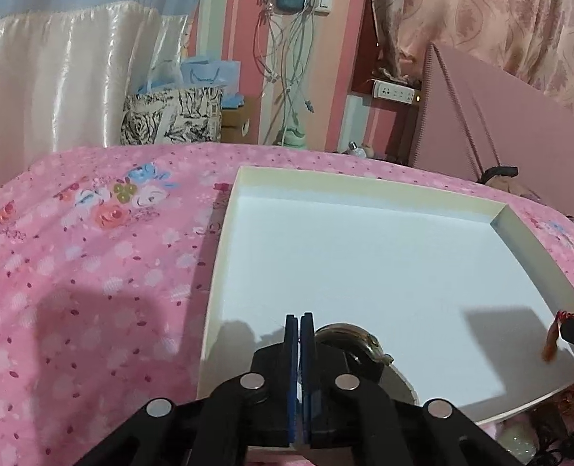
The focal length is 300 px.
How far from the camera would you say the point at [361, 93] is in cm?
Around 92.5 centimeters.
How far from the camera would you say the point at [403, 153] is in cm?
Around 101.0 centimeters.
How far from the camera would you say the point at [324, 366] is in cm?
Around 8.6 centimeters.
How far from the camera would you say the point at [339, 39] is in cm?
Around 81.3 centimeters.
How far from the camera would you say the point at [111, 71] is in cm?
Around 38.5 centimeters.
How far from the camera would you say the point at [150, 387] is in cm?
Around 13.2 centimeters.
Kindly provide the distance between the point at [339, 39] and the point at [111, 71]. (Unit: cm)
Around 72.6 centimeters, point to point.
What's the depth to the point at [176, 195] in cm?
It's about 28.0 centimeters away.
